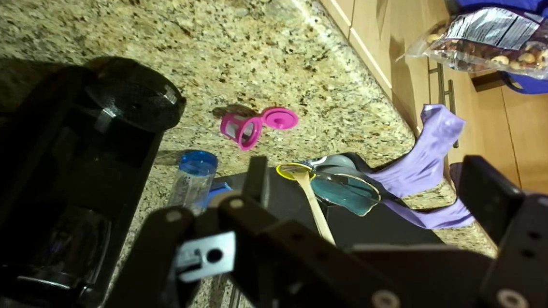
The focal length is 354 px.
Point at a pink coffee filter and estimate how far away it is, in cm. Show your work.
Pixel: (239, 129)
Endpoints: (223, 134), (297, 123)
Size in pixels = sqrt((297 - 223)^2 + (134 - 123)^2) = 75 px
Real size: about 10.9 cm
Depth = focal length * real size / size in pixels = 354 * 10.9 / 75 = 51.4 cm
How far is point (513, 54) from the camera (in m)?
0.48
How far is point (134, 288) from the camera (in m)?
0.08
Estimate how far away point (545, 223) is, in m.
0.10
